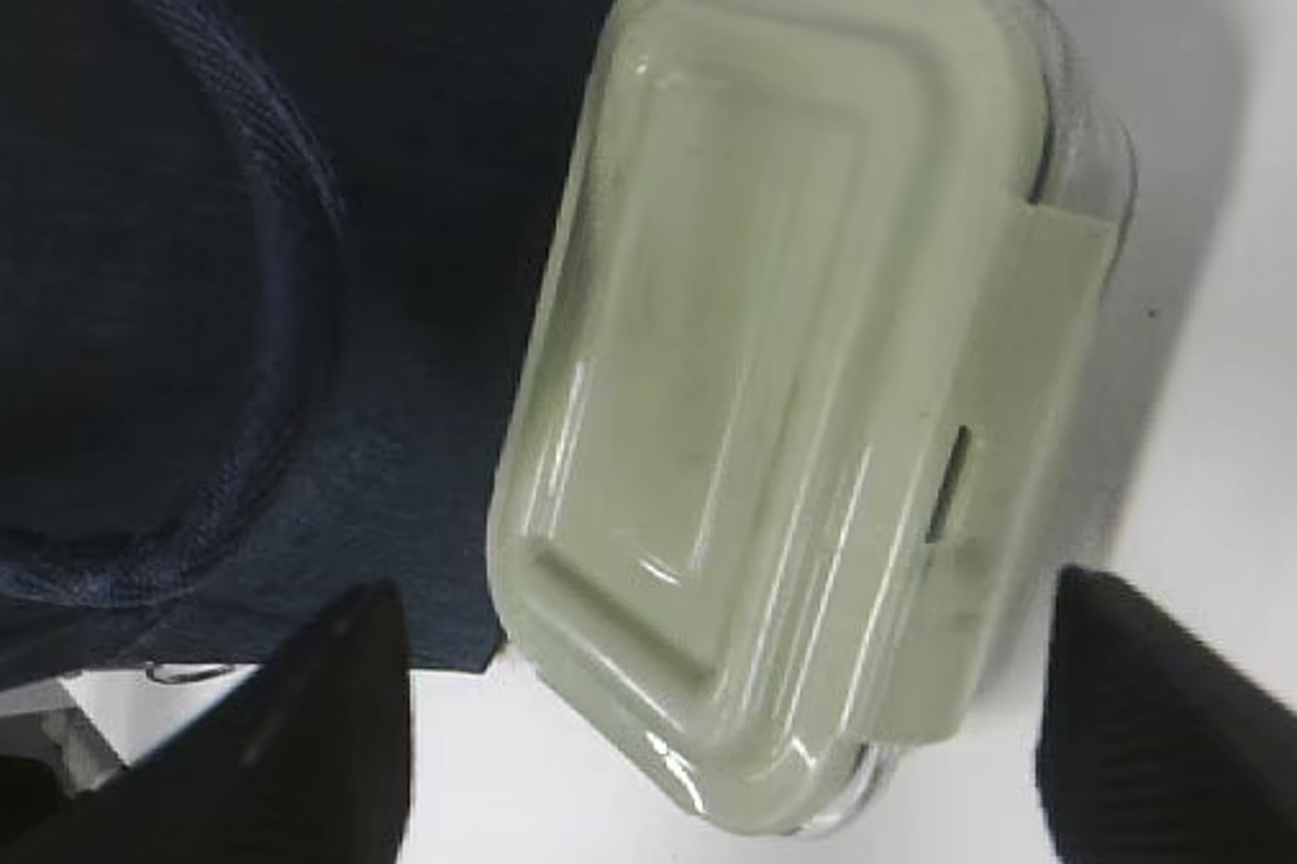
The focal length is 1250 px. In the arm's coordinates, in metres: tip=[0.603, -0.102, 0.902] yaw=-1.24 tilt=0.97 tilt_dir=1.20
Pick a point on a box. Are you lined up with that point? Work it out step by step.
Box: at (783, 342)
Spot straight below the gripper: (1274, 619)
Error right in the image ≈ -0.043 m
Error up in the image ≈ 0.044 m
Image right, in the arm's axes = (cos(yaw), sin(yaw)) = (cos(-1.24), sin(-1.24)) = (0.325, -0.946)
Image up, in the arm's axes = (-sin(yaw), cos(yaw)) = (0.946, 0.325)
Move = error right * image right + error up * image up = -0.043 * (0.325, -0.946) + 0.044 * (0.946, 0.325) = (0.028, 0.055) m
New position = tip + move = (0.603, -0.102) + (0.028, 0.055) = (0.631, -0.047) m
Distance to move = sqrt(0.028^2 + 0.055^2) = 0.062 m
Lined up (within 0.02 m)? 0.062 >= 0.02, so no
